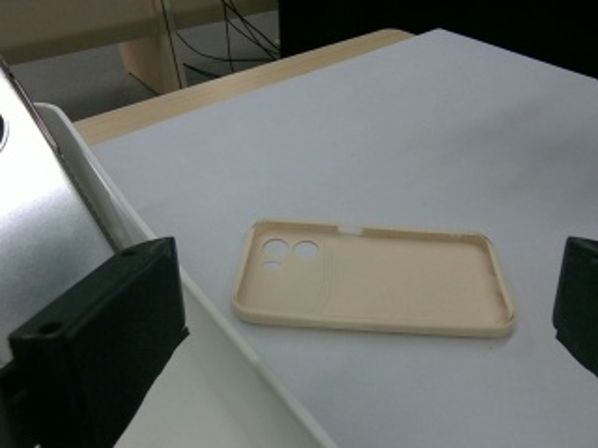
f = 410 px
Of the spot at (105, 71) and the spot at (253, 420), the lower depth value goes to the spot at (253, 420).
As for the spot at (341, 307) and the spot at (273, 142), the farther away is the spot at (273, 142).
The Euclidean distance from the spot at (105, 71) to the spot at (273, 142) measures 2145 mm.
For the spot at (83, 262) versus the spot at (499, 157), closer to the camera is the spot at (83, 262).
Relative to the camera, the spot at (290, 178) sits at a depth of 342 mm.
